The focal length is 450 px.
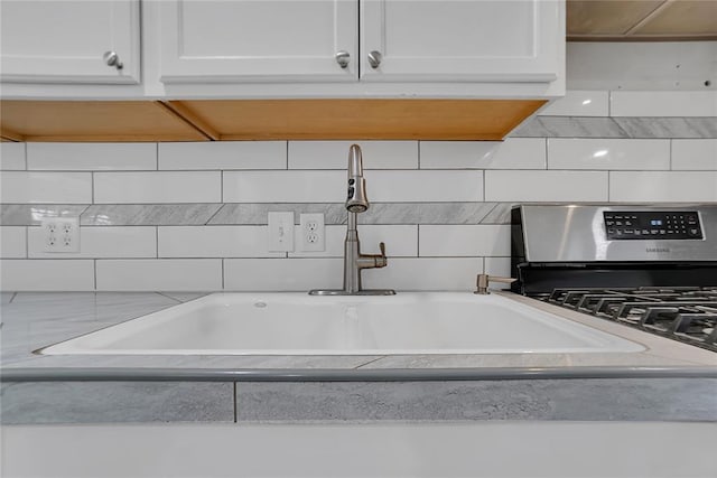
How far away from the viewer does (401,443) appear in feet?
1.61

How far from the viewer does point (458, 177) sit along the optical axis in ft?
3.91

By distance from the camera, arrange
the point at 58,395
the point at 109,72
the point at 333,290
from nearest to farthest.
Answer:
the point at 58,395
the point at 109,72
the point at 333,290

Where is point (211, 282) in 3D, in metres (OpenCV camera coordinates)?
(-0.39, 0.12, 1.19)

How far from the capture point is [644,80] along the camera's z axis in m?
1.21

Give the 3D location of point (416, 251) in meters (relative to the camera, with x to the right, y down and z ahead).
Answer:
(0.15, 0.03, 1.19)

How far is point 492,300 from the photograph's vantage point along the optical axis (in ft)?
3.27

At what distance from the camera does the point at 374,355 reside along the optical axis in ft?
1.73

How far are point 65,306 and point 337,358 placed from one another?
27.8 inches

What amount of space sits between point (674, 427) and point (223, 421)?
493mm

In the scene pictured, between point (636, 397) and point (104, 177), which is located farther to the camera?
point (104, 177)

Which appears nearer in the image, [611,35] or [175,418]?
[175,418]

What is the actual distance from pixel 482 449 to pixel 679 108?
3.92 ft

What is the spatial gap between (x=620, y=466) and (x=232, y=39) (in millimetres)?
916

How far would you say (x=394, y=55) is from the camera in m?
0.87

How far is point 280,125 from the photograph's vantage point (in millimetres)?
1093

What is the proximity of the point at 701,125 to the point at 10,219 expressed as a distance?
188 centimetres

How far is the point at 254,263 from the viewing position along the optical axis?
1.18 metres

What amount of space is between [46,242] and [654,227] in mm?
1560

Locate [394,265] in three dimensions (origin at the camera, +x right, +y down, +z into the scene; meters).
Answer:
(0.10, 0.07, 1.19)

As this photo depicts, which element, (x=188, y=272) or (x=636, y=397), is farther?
(x=188, y=272)

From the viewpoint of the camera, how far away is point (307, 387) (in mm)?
475

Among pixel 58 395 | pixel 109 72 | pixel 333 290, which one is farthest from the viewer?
pixel 333 290
